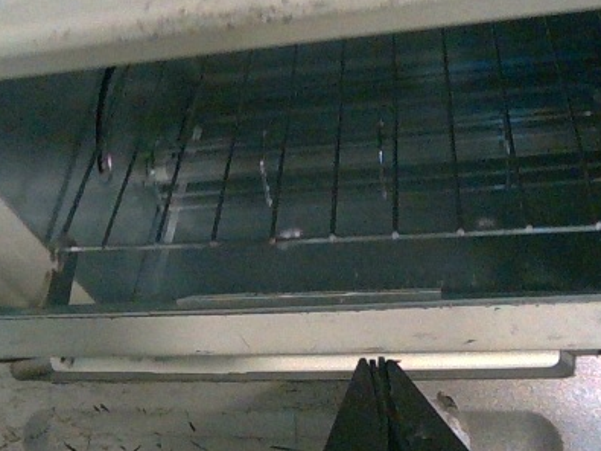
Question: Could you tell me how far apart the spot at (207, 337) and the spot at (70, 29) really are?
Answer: 66 mm

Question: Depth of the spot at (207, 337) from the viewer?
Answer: 109 mm

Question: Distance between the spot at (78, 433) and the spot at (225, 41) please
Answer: 82 mm

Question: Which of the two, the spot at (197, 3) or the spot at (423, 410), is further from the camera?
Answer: the spot at (197, 3)

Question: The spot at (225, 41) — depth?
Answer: 117 mm

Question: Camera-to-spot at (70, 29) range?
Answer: 119 mm

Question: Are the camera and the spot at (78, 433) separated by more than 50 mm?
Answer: yes

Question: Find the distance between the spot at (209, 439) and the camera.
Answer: 112 mm

